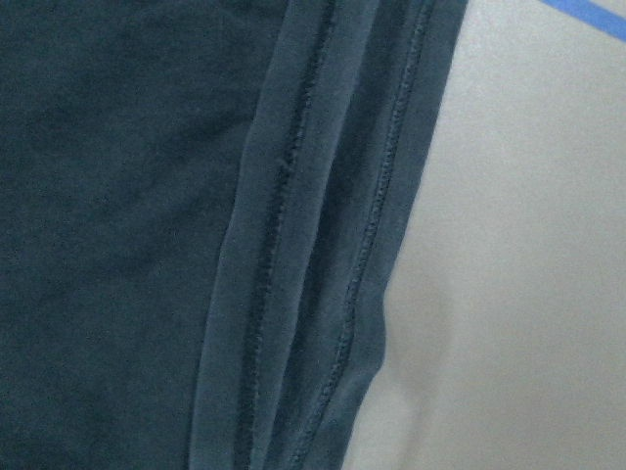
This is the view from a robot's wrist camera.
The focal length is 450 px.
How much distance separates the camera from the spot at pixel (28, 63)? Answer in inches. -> 6.1
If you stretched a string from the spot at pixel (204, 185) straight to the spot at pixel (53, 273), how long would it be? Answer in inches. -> 2.4
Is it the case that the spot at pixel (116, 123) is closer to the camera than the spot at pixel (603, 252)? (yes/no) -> yes
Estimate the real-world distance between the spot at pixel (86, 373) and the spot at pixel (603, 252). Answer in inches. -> 8.5
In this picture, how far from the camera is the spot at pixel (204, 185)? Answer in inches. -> 6.5
